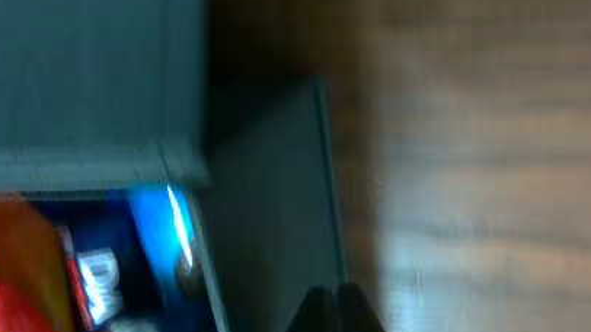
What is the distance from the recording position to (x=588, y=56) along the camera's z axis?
0.401ft

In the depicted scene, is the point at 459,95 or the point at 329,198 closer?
the point at 459,95

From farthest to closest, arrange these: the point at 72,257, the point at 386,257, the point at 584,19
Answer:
the point at 386,257, the point at 72,257, the point at 584,19

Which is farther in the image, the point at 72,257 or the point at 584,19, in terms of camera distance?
the point at 72,257

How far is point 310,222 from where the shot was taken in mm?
142

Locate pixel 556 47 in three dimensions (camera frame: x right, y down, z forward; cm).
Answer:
(7.2, -3.3, 12.4)

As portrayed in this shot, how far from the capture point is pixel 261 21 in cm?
14.3

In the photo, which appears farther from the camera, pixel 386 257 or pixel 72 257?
pixel 386 257

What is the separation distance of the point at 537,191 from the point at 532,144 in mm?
15

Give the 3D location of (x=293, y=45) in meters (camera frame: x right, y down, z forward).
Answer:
(0.000, -0.037, 0.143)

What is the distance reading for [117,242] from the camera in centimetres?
14.2

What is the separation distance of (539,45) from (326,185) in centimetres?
7.5

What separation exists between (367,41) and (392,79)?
13 millimetres

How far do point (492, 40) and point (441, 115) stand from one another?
0.03 metres

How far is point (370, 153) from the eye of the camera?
0.15 meters

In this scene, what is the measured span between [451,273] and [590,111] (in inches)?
2.65

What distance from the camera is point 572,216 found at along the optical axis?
14.0cm

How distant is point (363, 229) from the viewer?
0.526 ft

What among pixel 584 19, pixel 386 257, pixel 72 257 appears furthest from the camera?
pixel 386 257

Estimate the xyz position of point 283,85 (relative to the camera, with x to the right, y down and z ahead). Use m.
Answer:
(-0.004, -0.025, 0.144)

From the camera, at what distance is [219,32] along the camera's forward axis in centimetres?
14.8

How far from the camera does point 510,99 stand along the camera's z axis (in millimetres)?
132

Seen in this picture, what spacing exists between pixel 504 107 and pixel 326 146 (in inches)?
2.17
